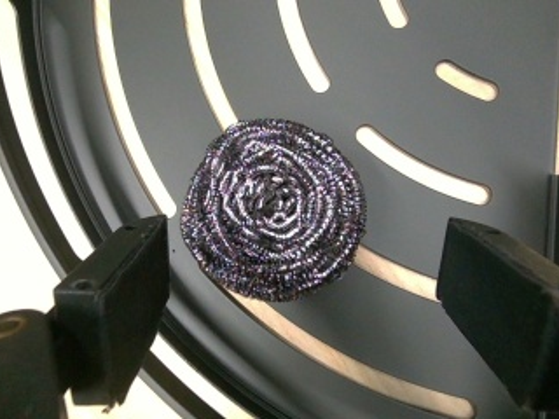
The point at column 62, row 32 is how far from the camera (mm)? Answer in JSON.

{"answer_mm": 161}

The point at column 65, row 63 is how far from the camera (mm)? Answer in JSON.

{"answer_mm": 160}

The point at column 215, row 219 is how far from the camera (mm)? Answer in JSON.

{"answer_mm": 115}

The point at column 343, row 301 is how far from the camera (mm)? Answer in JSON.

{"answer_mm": 148}

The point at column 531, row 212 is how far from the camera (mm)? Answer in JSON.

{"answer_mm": 145}

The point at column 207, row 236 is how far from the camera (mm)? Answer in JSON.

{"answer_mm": 116}

